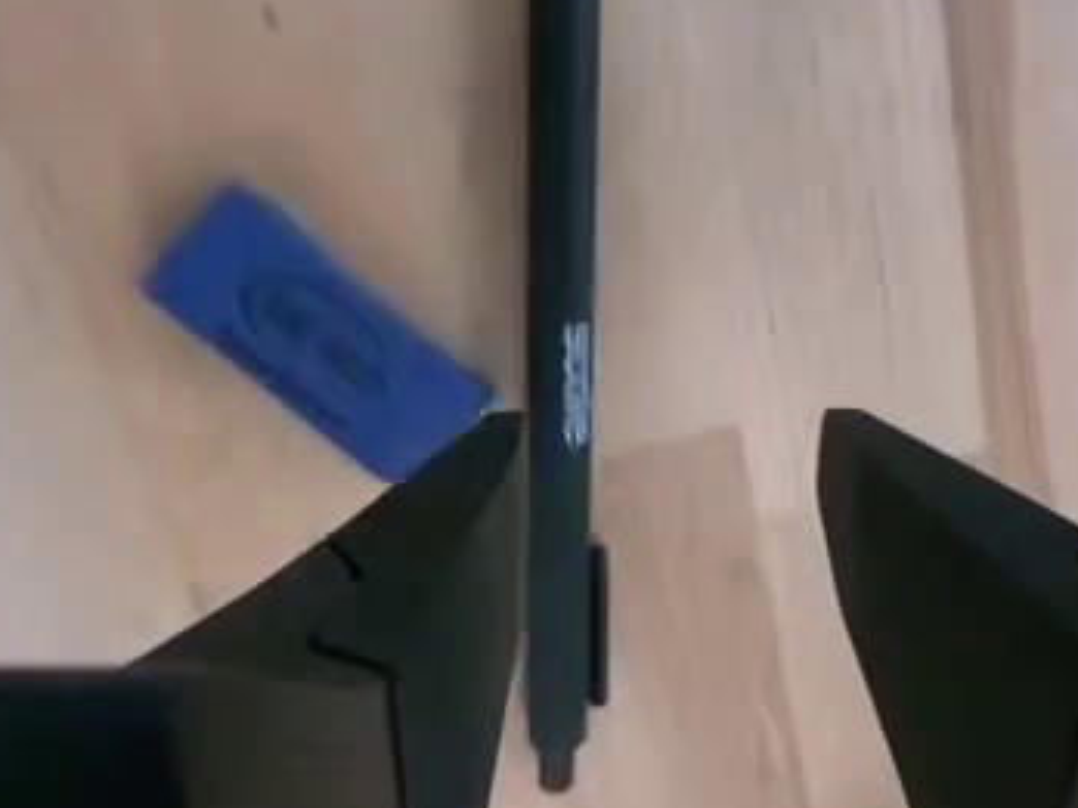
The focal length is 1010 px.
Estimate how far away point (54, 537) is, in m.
0.15
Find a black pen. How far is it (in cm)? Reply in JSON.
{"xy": [562, 298], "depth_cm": 14.8}
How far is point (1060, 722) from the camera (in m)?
0.06
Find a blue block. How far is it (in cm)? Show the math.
Location: (311, 329)
Edges: (272, 394), (365, 285)
Size in the image = sqrt((365 - 272)^2 + (394 - 285)^2) = 143 px
True size ≈ 2.0 cm
Distance from the camera = focal length * true size / size in the image = 1010 * 2.0 / 143 = 14.1 cm
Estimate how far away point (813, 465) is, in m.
0.17
